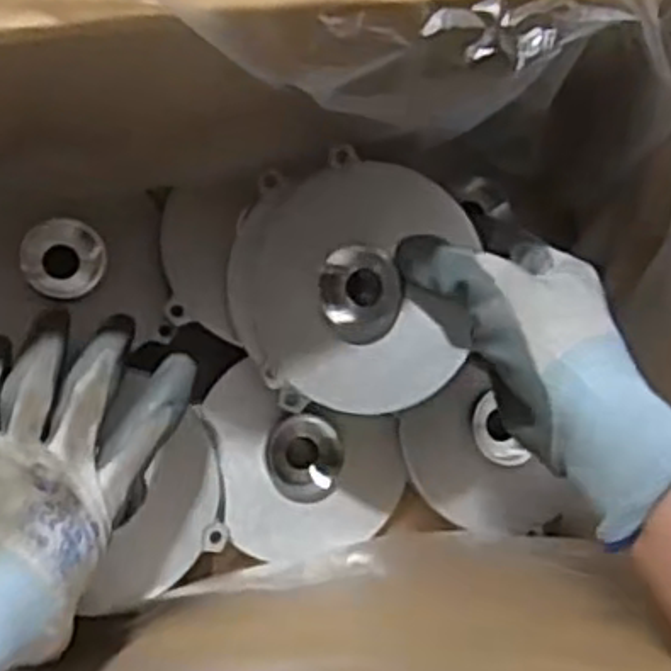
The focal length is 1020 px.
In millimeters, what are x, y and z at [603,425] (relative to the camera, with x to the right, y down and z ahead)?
(98, 33, 372)

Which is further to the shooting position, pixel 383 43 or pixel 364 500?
pixel 364 500

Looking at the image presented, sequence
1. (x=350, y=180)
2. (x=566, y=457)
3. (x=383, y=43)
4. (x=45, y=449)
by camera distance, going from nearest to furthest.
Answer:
(x=383, y=43), (x=566, y=457), (x=45, y=449), (x=350, y=180)

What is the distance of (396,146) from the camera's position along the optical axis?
0.46m

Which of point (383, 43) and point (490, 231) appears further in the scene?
point (490, 231)

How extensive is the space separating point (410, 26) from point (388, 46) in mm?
10

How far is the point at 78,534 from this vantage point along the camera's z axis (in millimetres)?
412

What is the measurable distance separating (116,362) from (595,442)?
0.683 feet

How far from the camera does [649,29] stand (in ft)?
1.13

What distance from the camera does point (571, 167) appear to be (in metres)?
0.48

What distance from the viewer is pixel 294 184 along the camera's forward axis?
0.48m

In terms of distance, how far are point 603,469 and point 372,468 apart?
18.2 centimetres

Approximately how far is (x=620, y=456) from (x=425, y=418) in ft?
0.58

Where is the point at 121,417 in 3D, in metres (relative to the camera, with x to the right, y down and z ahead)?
(-0.094, 0.036, 0.455)

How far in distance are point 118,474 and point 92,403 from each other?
0.03m

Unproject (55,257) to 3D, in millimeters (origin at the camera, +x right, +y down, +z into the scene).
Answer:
(-141, -39, 516)

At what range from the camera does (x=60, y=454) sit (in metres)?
0.43

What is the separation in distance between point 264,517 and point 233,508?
0.053ft

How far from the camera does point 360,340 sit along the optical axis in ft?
1.51

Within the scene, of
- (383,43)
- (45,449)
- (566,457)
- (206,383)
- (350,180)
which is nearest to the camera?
(383,43)

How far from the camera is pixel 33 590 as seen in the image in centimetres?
37.8

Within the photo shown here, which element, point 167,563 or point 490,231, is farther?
point 167,563

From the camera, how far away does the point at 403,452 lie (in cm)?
53.3
